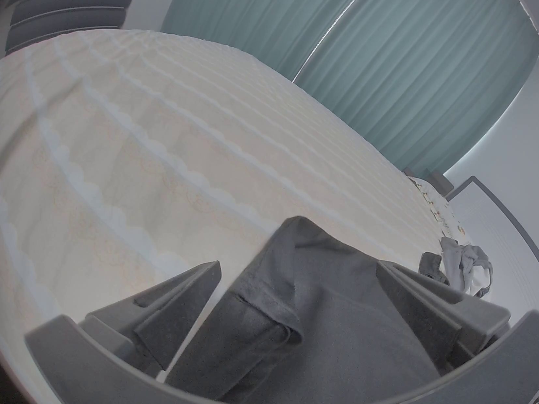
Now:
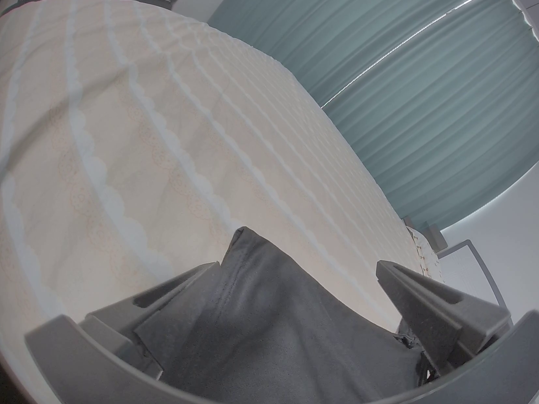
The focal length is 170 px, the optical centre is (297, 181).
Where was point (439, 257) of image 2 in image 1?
[448, 199]
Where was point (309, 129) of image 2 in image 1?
[276, 96]
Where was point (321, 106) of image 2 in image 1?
[292, 78]
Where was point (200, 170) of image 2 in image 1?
[153, 137]
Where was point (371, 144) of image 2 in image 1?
[353, 103]
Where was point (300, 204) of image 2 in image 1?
[270, 156]
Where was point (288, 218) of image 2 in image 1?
[255, 168]
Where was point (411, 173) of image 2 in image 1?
[399, 123]
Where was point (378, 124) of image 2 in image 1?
[354, 82]
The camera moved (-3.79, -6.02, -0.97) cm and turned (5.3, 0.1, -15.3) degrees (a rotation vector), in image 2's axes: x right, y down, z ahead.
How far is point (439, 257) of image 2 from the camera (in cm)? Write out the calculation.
Match in image 1: (448, 199)
Lens distortion: too large to triangulate
Depth by eye ~ 115.4 cm
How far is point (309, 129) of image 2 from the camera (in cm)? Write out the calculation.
Match in image 1: (276, 96)
Lens distortion: too large to triangulate
Depth by eye ~ 53.8 cm
